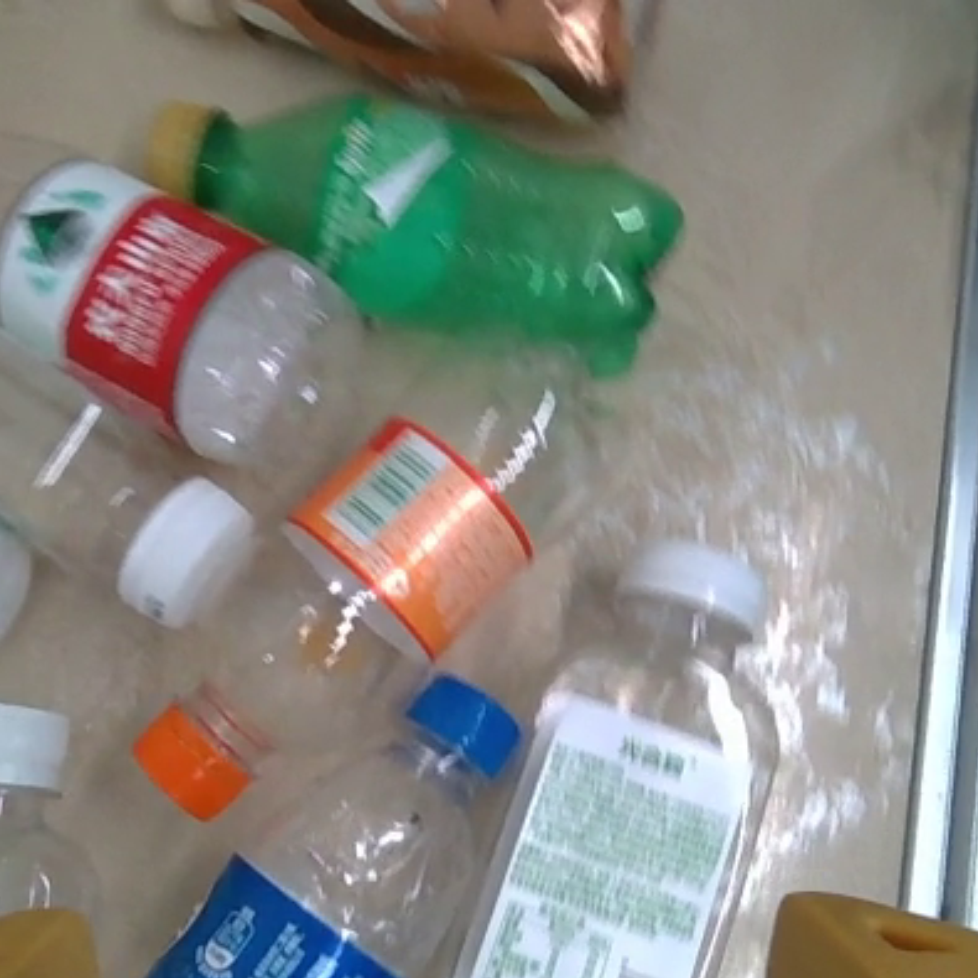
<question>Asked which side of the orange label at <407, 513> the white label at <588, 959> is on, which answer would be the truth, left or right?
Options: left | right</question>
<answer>right</answer>
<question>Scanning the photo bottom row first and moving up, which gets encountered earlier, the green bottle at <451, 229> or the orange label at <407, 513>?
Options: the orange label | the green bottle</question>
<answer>the orange label</answer>
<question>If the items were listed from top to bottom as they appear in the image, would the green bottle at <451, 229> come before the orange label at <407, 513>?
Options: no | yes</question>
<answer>yes</answer>
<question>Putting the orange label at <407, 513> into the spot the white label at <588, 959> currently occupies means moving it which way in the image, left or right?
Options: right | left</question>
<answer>right</answer>
